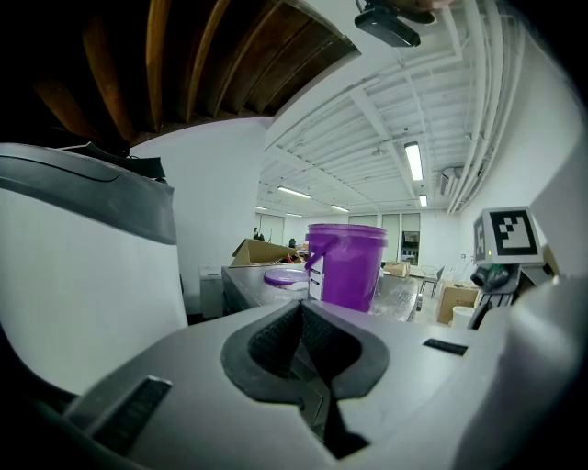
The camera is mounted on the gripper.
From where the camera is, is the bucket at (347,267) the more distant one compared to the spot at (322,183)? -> no
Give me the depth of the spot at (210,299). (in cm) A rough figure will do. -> 82 centimeters
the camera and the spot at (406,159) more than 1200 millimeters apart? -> yes
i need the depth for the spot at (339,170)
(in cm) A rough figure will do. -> 288 centimeters
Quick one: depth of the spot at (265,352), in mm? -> 60 millimeters
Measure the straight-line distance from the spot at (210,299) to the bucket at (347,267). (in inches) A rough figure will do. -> 39 inches
